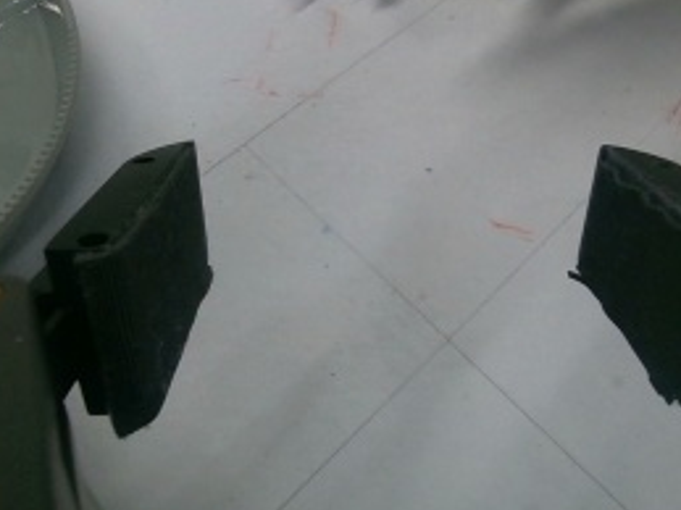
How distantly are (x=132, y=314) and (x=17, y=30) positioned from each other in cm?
19.0

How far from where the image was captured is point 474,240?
0.176m

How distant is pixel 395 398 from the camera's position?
6.17 inches

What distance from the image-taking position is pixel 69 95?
165mm

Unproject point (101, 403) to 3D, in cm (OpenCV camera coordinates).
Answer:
(-3.5, 2.1, 8.4)

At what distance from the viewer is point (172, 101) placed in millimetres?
202

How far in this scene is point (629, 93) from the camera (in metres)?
0.197

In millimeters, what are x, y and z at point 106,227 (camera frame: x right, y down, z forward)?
(-33, -4, 82)

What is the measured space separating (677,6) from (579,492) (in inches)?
7.30

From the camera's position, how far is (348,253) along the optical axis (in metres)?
0.175

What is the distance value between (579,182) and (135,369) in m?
0.152

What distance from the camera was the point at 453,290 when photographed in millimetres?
169

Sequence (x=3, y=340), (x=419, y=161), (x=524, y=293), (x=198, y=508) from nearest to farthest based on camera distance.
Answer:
(x=3, y=340) < (x=198, y=508) < (x=524, y=293) < (x=419, y=161)

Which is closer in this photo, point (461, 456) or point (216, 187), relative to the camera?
point (461, 456)

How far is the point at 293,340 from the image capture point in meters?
0.165

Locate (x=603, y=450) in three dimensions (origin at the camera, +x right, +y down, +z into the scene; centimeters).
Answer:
(6.9, 5.2, 14.9)

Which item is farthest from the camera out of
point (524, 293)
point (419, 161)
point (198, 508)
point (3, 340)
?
point (419, 161)

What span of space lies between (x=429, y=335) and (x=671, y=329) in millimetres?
84

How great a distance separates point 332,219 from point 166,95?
78 millimetres

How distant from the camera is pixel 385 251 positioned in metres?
0.176

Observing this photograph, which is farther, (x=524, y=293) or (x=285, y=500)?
(x=524, y=293)

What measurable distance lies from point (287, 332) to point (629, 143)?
0.427 feet
